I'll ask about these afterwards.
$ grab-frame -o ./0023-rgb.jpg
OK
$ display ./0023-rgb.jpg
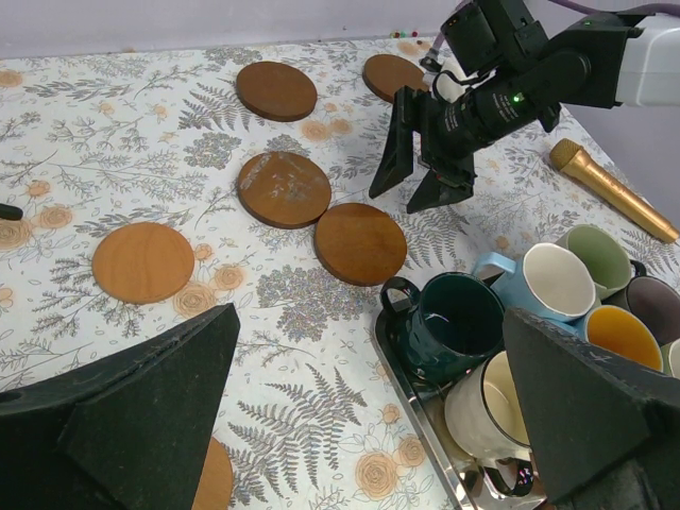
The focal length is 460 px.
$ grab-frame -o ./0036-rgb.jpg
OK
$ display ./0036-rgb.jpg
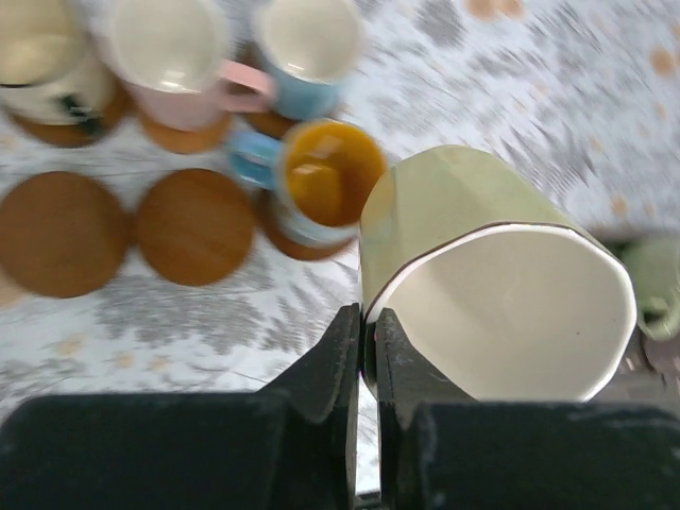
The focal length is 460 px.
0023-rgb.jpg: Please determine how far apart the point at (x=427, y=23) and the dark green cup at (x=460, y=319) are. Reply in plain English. 61.6 cm
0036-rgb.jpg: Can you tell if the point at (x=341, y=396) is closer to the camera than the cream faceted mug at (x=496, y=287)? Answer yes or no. yes
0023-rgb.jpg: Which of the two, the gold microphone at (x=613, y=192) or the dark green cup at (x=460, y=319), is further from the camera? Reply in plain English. It would be the gold microphone.
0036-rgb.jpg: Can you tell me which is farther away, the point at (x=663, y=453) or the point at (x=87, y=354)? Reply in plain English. The point at (x=87, y=354) is farther.
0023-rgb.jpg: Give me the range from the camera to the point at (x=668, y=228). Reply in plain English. Approximately 66.4 cm.
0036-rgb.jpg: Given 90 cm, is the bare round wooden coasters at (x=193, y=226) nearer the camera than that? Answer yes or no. yes
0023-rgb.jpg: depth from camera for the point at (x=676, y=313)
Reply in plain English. Estimated at 49.0 cm.
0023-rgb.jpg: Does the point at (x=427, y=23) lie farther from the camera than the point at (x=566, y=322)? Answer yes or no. yes
